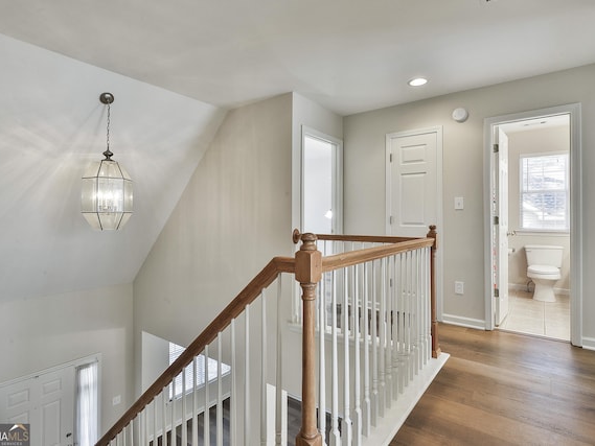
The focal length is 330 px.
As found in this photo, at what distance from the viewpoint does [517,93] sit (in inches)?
119

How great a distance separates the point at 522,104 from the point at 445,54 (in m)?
1.04

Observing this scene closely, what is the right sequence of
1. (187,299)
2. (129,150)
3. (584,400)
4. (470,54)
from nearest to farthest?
(584,400) < (470,54) < (129,150) < (187,299)

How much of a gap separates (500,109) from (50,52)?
3716 millimetres

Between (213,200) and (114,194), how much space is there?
1.22 metres

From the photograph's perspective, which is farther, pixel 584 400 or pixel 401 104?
pixel 401 104

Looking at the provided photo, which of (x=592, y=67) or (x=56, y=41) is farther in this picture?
(x=592, y=67)

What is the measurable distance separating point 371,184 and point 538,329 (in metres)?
2.20

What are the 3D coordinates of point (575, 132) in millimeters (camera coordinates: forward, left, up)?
(2749, -2305, 755)

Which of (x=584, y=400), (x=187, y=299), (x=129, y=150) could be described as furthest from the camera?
(x=187, y=299)

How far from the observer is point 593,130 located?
8.82 feet

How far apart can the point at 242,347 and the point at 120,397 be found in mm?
2716

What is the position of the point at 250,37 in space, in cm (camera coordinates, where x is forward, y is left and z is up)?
(224, 32, 126)

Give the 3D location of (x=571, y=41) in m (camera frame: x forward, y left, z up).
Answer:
(2.34, -1.93, 1.29)

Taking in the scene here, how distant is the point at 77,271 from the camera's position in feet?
14.1

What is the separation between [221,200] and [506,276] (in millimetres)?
3304

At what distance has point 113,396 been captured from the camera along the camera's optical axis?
4.88m

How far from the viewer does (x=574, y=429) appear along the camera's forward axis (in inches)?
68.8

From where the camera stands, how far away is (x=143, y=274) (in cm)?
500

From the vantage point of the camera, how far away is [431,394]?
6.91ft

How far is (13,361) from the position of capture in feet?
13.1

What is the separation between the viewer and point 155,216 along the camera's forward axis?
4.36 m

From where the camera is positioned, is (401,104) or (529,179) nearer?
(401,104)
